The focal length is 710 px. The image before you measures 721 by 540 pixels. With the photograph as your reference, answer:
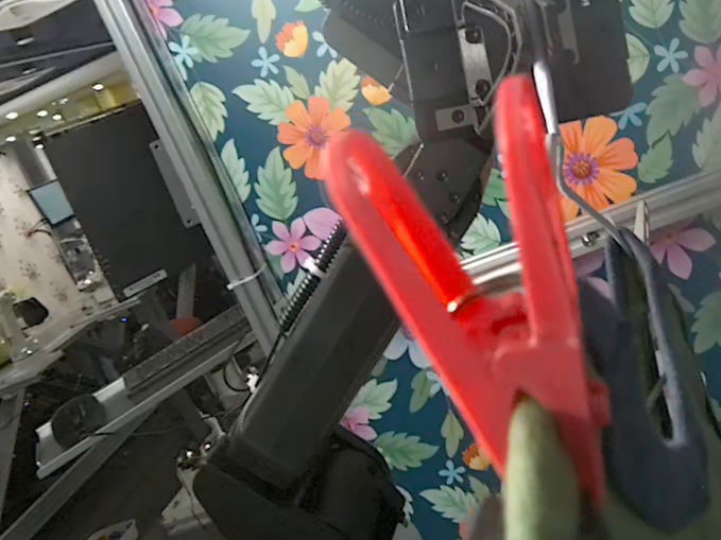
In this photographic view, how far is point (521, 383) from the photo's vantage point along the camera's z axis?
92 millimetres

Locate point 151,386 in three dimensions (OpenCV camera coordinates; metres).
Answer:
(-0.262, 0.132, 1.088)

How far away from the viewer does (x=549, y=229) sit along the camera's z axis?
0.094m

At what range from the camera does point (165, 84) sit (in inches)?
32.35

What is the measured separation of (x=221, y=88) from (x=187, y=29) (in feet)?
0.227

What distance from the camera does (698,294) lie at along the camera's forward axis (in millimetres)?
731

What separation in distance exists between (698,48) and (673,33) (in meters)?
0.028

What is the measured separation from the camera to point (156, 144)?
3.233 ft

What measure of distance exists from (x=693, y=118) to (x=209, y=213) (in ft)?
1.768

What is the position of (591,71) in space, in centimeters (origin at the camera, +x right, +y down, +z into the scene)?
(10.5, -8.4, 30.2)

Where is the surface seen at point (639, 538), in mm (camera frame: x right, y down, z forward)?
(35, 30, 90)

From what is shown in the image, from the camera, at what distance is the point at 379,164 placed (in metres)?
0.105

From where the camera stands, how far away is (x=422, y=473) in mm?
938

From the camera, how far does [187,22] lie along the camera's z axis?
0.803 metres

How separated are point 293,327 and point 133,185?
57.1 cm

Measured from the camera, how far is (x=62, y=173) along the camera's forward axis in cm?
96.2
